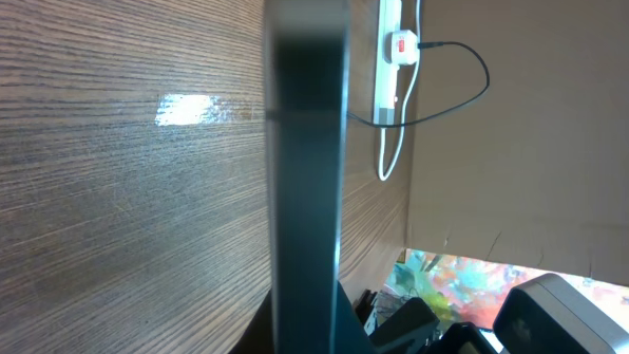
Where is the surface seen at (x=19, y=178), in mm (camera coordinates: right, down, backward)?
(-116, 0, -132)

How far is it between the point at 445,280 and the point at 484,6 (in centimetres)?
211.8

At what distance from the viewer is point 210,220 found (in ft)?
0.768

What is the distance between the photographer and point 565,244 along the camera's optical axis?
32.55 inches

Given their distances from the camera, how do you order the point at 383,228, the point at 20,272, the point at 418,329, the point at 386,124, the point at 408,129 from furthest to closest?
the point at 408,129
the point at 383,228
the point at 386,124
the point at 418,329
the point at 20,272

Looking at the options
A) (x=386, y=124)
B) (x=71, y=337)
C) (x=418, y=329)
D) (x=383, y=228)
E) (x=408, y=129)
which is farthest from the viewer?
(x=408, y=129)

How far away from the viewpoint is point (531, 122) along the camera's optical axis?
2.621ft

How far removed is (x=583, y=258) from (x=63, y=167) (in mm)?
1024

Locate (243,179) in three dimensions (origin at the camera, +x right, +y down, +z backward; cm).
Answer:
(-5.5, 0.2, -26.3)

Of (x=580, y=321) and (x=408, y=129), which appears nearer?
(x=580, y=321)

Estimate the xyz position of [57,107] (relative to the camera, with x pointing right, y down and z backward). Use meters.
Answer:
(-0.108, -0.029, -0.141)

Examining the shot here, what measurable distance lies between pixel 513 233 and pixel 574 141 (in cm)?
25.7

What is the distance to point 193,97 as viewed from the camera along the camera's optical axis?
8.20 inches

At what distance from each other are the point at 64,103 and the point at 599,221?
3.292ft

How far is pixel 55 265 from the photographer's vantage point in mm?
147

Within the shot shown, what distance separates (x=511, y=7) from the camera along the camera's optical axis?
30.24 inches

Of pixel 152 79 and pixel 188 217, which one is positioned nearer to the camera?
pixel 152 79

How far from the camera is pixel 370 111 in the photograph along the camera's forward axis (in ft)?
1.777

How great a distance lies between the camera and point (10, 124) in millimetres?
127

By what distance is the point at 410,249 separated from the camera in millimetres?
1009

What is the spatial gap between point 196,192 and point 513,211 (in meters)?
0.861

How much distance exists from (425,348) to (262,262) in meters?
0.147
